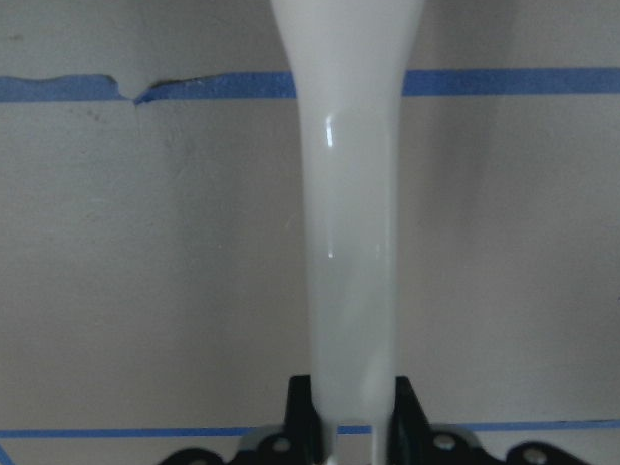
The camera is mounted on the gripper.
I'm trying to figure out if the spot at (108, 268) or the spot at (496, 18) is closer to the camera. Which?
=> the spot at (496, 18)
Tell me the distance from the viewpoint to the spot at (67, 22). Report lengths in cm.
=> 16.1 cm
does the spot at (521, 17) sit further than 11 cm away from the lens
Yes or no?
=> yes
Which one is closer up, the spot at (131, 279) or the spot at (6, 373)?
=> the spot at (131, 279)
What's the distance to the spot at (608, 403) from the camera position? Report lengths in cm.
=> 29.6 cm
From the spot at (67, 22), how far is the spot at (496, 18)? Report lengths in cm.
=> 14.7 cm
